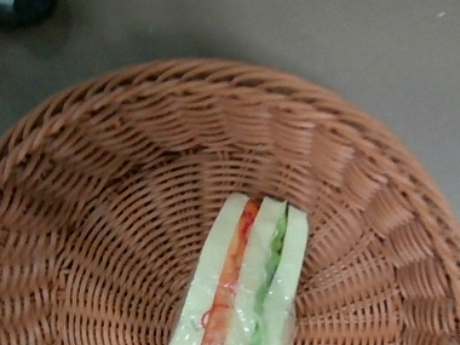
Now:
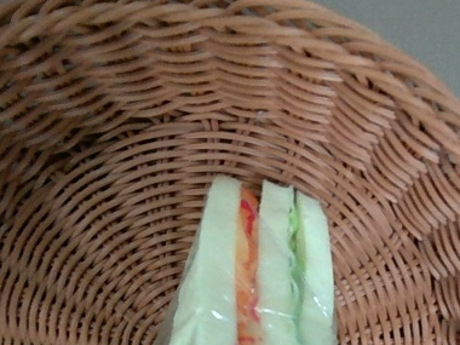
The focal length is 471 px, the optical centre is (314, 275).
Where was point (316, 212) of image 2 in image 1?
[299, 220]
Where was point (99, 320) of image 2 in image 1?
[144, 301]
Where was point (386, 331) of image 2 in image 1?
[359, 308]
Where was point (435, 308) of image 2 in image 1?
[397, 290]
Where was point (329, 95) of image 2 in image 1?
[307, 135]
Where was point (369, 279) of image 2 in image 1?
[345, 268]
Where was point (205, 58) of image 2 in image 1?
[217, 112]
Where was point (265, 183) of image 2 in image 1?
[265, 198]
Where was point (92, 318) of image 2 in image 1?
[139, 300]
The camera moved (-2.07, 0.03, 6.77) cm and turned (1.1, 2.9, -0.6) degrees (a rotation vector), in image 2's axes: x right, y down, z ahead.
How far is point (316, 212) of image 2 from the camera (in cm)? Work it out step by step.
Same point in image 1: (299, 220)
Lens distortion: small
Corrected for the turn = (299, 220) rotated by (-1.1, -2.9, 0.6) degrees = (276, 229)
Disparity in x = 276 - 316 = -40 px
Pixels from centre = 276 - 314 = -38 px
Depth = (focal length * move right - pixels from centre * move ahead) / disparity = (471 * (-2.07) - (-38) * 6.77) / (-40) = (-974.97 - (-257.26)) / (-40) = -717.71 / (-40) = 17.9 cm
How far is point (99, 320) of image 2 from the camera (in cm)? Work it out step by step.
Same point in image 1: (144, 301)
Lens distortion: small
Corrected for the turn = (144, 301) rotated by (-1.1, -2.9, 0.6) degrees = (116, 309)
Disparity in x = 116 - 99 = 17 px
Pixels from centre = 116 - 314 = -198 px
Depth = (focal length * move right - pixels from centre * move ahead) / disparity = (471 * (-2.07) - (-198) * 6.77) / 17 = (-974.97 - (-1340.46)) / 17 = 365.49 / 17 = 21.5 cm
